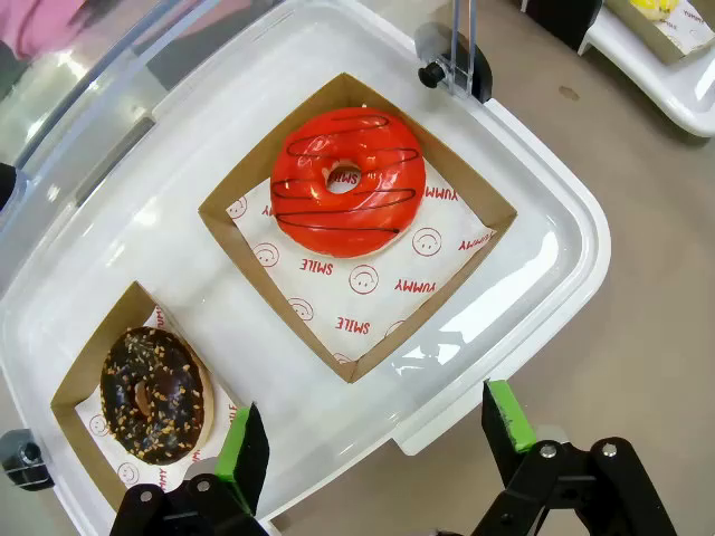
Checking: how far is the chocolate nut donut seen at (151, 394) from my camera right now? Somewhere near 216 mm.
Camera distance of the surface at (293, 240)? About 246 mm.
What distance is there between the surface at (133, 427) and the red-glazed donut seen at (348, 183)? Approximately 208 mm.
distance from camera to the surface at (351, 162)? About 227 mm from the camera.
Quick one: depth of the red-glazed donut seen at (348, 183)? 237 mm.
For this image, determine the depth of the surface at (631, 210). The camera is 228 mm from the surface at (631, 210).
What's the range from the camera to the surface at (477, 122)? The depth is 229 mm.
